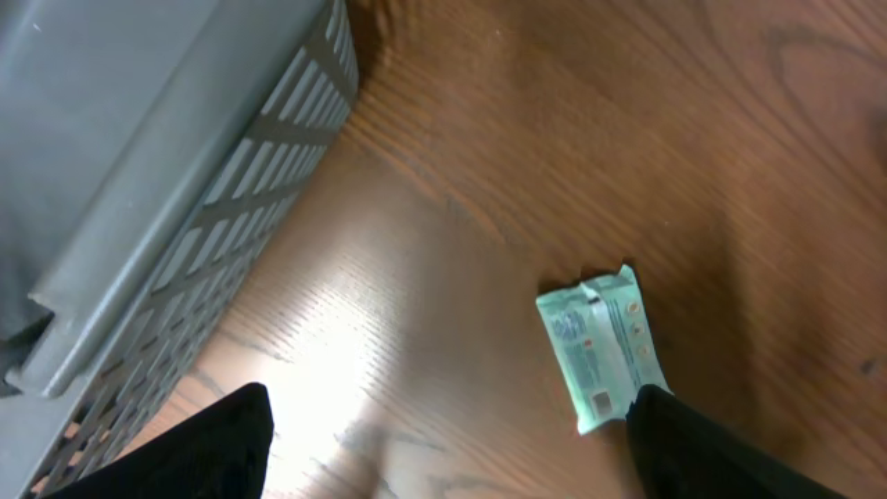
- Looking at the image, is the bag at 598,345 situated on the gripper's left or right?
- My answer: right.
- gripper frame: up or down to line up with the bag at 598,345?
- You'd move down.
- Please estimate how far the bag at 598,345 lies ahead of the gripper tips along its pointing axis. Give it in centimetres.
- 22.7 centimeters ahead.
